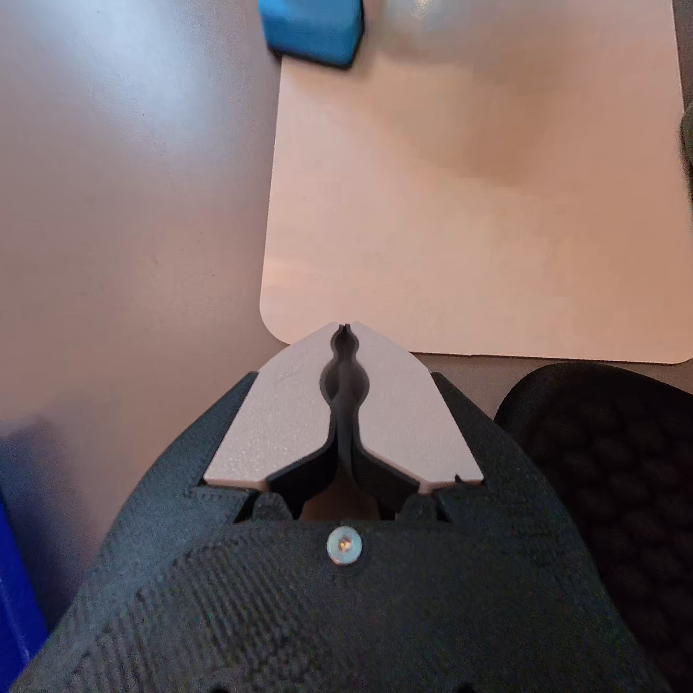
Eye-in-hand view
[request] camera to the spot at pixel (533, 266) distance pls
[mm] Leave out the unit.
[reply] 155
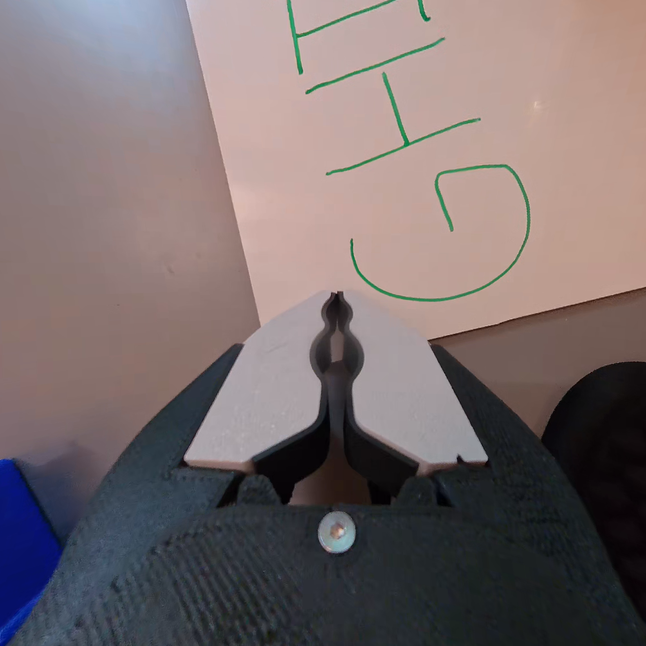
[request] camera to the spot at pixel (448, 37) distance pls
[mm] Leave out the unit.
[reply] 143
